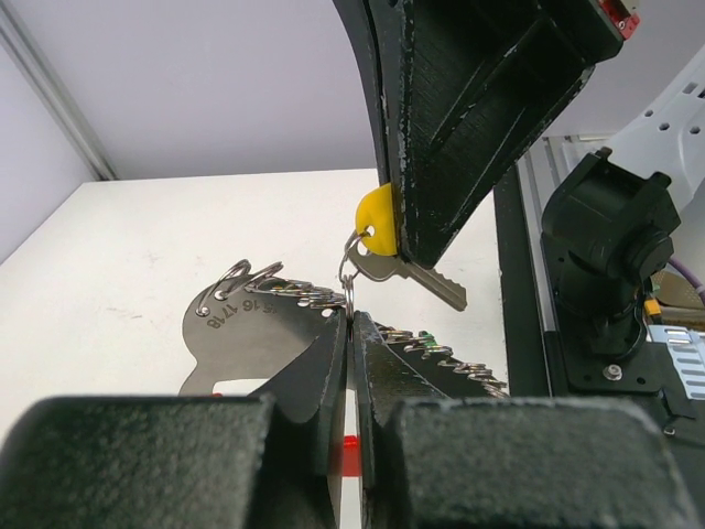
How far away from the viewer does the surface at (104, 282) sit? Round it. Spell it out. Fifty-five centimetres
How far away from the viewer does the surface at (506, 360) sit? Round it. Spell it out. Thirty-nine centimetres
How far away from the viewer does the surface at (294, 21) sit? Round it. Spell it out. Fifty-six centimetres
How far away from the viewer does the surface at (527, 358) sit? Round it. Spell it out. Thirty-nine centimetres
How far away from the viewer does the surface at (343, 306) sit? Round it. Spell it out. Fifteen centimetres
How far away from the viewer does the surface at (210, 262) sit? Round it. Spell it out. Fifty-five centimetres
